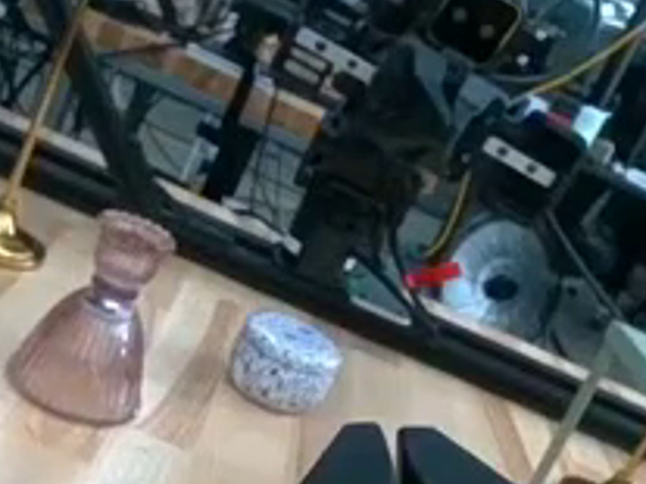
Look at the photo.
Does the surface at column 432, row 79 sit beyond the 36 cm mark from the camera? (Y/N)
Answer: Y
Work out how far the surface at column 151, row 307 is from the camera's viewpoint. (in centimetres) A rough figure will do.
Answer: 65 cm
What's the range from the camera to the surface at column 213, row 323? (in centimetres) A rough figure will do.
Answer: 67 cm
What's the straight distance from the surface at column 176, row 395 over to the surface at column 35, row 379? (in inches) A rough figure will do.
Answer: 4 in
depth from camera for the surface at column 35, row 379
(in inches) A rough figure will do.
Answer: 19 in
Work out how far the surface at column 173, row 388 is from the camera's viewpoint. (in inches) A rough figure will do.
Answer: 22 in
